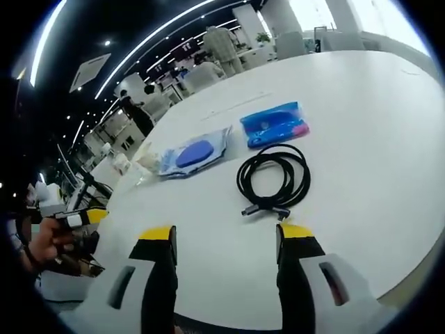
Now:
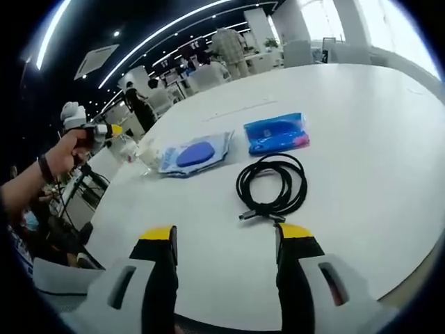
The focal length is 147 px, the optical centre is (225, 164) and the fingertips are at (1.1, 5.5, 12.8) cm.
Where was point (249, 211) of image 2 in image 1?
[252, 206]
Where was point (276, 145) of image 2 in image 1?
[275, 137]
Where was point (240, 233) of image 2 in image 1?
[243, 229]
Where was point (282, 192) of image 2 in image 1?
[285, 183]
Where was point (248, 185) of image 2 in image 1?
[249, 179]
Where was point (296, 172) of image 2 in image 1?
[297, 162]
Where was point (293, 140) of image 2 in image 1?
[292, 130]
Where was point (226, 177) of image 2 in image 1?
[226, 173]
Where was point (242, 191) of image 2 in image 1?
[243, 186]
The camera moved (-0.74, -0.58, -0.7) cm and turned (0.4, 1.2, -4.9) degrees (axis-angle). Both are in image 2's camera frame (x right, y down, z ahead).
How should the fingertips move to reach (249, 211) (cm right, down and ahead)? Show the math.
In image 1: (252, 206)
Lens distortion: small
Corrected for the turn = (252, 206) rotated by (-0.4, -1.2, 4.9) degrees = (245, 209)
Parallax in x = 245 - 249 = -4 px, too small to triangulate
Depth ≈ 19.3 cm
Right of the camera ≈ 3.4 cm
Down from the camera ≈ 6.5 cm
From the fingertips = (right, down, depth) - fingertips = (3.4, 6.5, 19.3) - (1.1, 5.5, 12.8) = (2.3, 1.0, 6.5) cm
Would closing now pinch that exact spot? no
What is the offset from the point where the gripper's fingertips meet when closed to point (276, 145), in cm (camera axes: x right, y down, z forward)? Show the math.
In image 1: (275, 137)
Lens distortion: small
Corrected for the turn = (275, 137) rotated by (-0.4, -1.2, 4.9) degrees = (274, 142)
Parallax in y = 142 - 145 = -3 px, too small to triangulate
Depth ≈ 27.8 cm
Right of the camera ≈ 10.1 cm
Down from the camera ≈ -3.7 cm
From the fingertips = (right, down, depth) - fingertips = (10.1, -3.7, 27.8) - (1.1, 5.5, 12.8) = (9.0, -9.2, 15.0) cm
Would closing now pinch that exact spot? no
